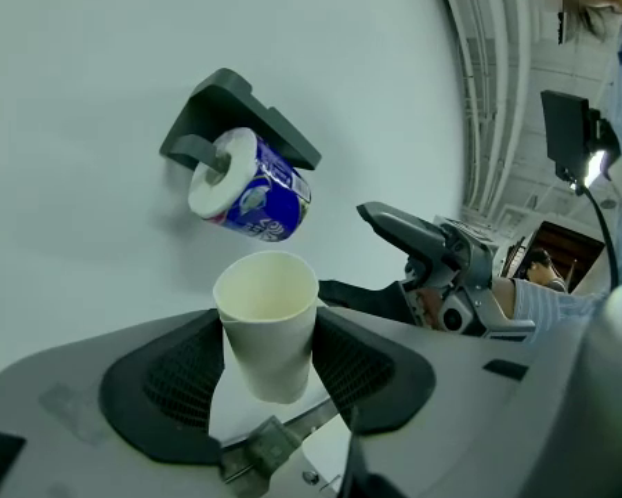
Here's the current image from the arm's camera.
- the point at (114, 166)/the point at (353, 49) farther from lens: point at (353, 49)
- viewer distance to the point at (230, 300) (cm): 8.6
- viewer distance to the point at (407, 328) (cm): 7.3
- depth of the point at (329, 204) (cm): 46.3
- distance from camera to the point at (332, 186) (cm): 44.4
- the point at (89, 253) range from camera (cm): 16.7
